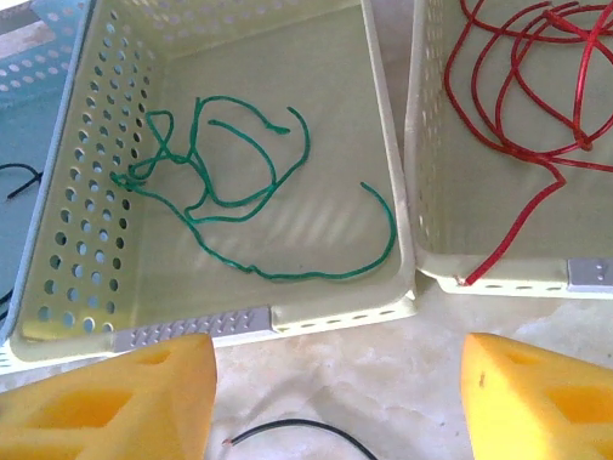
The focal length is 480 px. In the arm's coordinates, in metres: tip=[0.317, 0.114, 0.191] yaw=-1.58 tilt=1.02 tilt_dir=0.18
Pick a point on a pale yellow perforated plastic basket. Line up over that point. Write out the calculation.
Pale yellow perforated plastic basket: pixel (123, 280)
Where the gripper would land: (443, 422)
Error right in the image: about -0.198 m
Error up in the image: about 0.089 m
Image right, in the arm's axes = (cos(yaw), sin(yaw)) = (cos(-1.58), sin(-1.58)) = (-0.009, -1.000)
Image up, in the arm's axes = (-sin(yaw), cos(yaw)) = (1.000, -0.009)
Move = error right * image right + error up * image up = -0.198 * (-0.009, -1.000) + 0.089 * (1.000, -0.009) = (0.091, 0.197) m
New position = tip + move = (0.317, 0.114) + (0.091, 0.197) = (0.408, 0.311) m
Length of the move = sqrt(0.091^2 + 0.197^2) = 0.217 m
Lined up already (within 0.02 m)? 0.217 >= 0.02, so no
